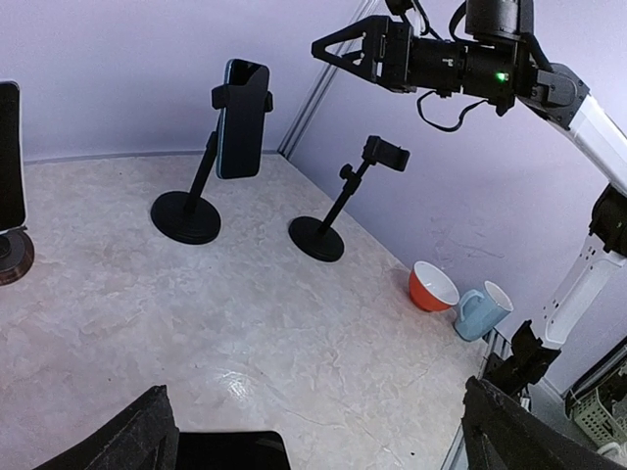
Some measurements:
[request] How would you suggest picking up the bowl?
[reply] Grip it gently by its rim.
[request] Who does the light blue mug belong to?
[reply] The photo can't show who owns the mug.
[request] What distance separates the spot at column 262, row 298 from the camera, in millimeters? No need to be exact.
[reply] roughly 467 mm
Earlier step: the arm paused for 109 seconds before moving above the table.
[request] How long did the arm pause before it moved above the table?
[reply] It paused for 109 seconds.
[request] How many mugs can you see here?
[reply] Just one.
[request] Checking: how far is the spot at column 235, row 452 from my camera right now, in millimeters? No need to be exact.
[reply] roughly 274 mm
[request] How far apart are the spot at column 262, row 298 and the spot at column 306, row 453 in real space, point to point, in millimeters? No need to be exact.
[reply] roughly 219 mm
